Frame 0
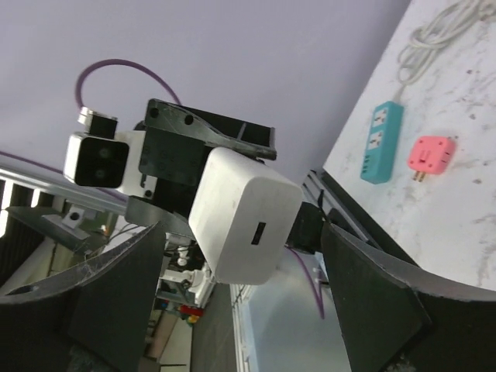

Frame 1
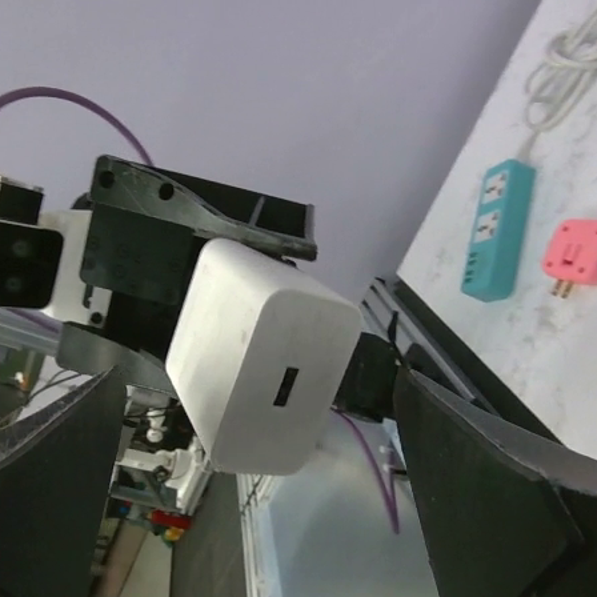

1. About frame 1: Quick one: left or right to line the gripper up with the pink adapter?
right
